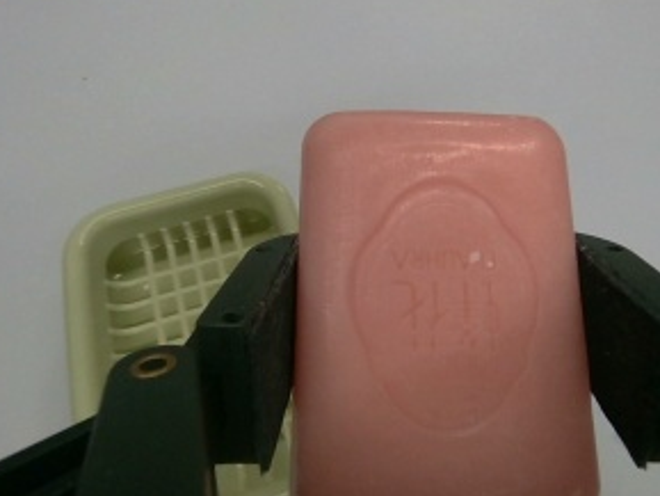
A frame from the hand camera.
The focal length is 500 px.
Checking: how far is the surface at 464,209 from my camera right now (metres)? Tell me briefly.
Approximately 0.083 m.
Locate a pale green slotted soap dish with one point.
163,268
